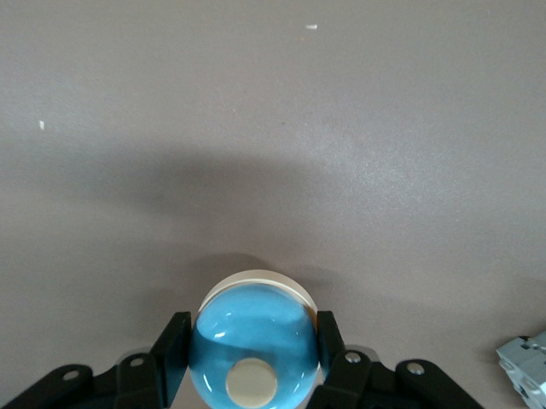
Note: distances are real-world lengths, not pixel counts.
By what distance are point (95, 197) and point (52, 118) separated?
53 millimetres

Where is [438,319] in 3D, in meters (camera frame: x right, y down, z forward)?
(0.097, 0.068, 0.196)

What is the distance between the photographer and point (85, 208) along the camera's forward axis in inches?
7.74

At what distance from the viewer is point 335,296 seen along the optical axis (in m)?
0.20

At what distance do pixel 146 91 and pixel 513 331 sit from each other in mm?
258

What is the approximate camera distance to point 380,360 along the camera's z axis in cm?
19.9

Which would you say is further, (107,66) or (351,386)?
(107,66)

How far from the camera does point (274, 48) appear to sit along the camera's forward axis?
18.5 centimetres

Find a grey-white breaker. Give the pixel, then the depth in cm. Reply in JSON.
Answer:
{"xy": [524, 361], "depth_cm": 18.0}

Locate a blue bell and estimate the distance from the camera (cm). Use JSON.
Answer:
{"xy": [253, 349], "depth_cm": 12.8}

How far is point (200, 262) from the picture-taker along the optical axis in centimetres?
19.7

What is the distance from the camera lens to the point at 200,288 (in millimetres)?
199

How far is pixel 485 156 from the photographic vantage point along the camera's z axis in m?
0.19

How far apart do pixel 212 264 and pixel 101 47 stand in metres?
0.14

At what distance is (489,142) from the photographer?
0.18 m

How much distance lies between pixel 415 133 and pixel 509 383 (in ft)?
0.53

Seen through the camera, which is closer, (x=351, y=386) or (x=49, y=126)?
(x=351, y=386)

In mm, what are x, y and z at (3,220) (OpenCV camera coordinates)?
(-165, 9, 199)
